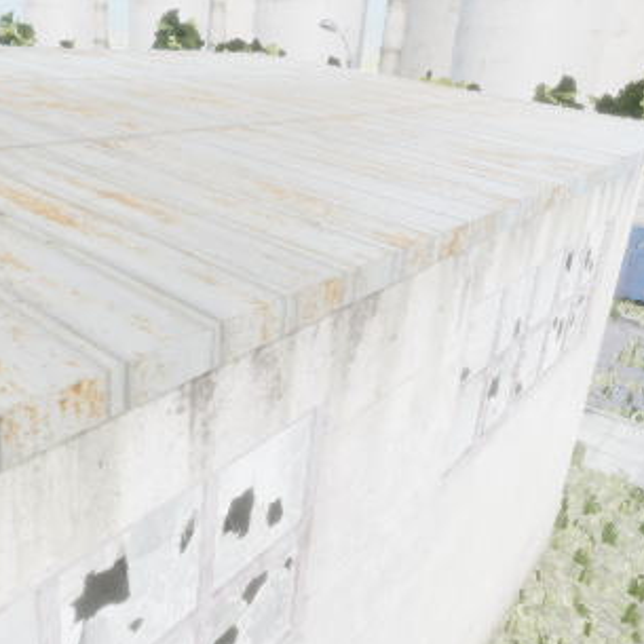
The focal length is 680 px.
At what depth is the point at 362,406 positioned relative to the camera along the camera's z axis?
5.02m

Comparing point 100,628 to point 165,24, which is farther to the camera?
point 165,24

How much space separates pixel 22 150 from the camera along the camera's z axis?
4.34 m

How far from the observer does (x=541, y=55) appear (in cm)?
6415

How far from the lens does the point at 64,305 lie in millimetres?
2440

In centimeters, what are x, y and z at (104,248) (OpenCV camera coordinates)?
(-103, -35, 303)

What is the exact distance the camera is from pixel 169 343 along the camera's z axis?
2.35 metres

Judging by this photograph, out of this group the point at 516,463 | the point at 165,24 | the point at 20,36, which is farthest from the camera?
the point at 20,36

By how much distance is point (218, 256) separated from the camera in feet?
10.5

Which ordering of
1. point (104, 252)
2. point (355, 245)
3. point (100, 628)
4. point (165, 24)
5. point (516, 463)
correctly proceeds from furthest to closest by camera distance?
1. point (165, 24)
2. point (100, 628)
3. point (516, 463)
4. point (355, 245)
5. point (104, 252)

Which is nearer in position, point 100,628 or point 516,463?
point 516,463

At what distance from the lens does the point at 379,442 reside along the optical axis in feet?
18.0

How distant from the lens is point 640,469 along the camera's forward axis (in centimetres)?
1819

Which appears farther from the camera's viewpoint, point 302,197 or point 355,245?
point 302,197

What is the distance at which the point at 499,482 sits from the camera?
9470mm

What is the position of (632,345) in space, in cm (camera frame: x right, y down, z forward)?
(995, 65, 2527)

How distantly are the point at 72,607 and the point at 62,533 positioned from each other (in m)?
9.78

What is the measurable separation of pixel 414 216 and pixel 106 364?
9.13ft

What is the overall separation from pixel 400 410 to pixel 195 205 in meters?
2.64

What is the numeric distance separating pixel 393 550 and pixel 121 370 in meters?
4.96

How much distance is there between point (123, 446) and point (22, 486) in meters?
0.53

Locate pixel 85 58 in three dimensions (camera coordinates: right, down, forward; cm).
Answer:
(-373, -419, 995)

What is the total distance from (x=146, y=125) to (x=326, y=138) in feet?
5.76
